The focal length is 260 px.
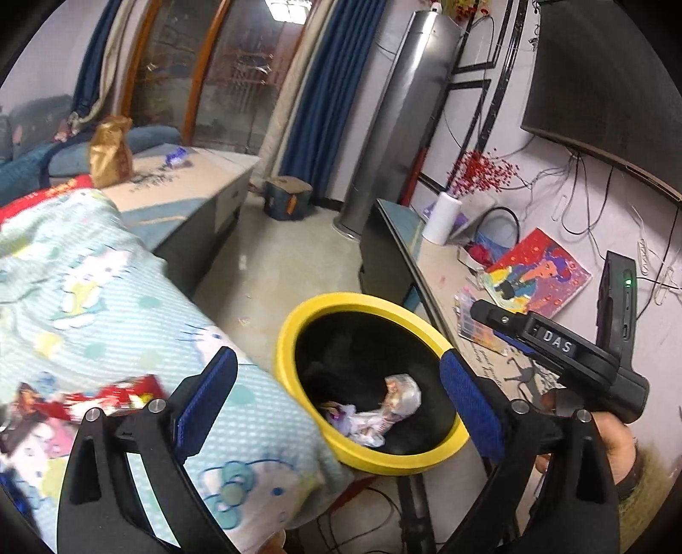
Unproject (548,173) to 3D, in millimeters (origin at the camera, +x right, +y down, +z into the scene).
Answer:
(729, -372, 638)

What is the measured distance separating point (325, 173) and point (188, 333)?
1.90 m

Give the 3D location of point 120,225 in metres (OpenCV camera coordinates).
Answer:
(-0.306, -0.076, 0.264)

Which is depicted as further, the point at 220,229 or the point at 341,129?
the point at 341,129

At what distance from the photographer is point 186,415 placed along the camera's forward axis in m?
0.06

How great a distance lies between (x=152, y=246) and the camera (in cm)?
47.7

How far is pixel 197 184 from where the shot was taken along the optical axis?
82.1cm

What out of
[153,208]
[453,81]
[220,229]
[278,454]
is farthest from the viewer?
[453,81]

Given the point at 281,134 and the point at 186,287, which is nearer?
the point at 186,287

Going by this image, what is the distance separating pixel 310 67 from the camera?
1.37 meters

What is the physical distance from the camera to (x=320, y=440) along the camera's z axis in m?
0.18

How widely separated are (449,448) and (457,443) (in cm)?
1.5

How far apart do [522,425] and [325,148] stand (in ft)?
6.58

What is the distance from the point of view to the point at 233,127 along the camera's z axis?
6.153ft

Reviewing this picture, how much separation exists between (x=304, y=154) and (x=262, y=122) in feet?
1.98

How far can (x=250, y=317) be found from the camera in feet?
3.19

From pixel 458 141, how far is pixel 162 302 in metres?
1.59

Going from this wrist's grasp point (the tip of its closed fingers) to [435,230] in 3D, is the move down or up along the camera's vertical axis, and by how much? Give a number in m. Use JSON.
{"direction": "up", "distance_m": 0.222}

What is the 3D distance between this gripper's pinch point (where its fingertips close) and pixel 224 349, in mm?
57

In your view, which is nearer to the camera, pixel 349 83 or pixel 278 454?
pixel 278 454

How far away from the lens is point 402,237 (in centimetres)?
90.2

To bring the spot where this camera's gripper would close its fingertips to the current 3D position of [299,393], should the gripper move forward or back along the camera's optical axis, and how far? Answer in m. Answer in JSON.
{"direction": "forward", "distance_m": 0.096}

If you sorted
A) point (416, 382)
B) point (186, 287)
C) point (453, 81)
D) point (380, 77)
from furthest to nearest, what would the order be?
1. point (380, 77)
2. point (453, 81)
3. point (186, 287)
4. point (416, 382)

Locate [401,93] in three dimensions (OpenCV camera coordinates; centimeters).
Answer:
(38.6, -116.2, 129.1)

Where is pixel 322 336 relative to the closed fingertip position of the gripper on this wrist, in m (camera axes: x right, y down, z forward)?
(-0.024, 0.046, 0.239)

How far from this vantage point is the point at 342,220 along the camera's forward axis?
6.061 ft

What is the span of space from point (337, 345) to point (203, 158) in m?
1.22
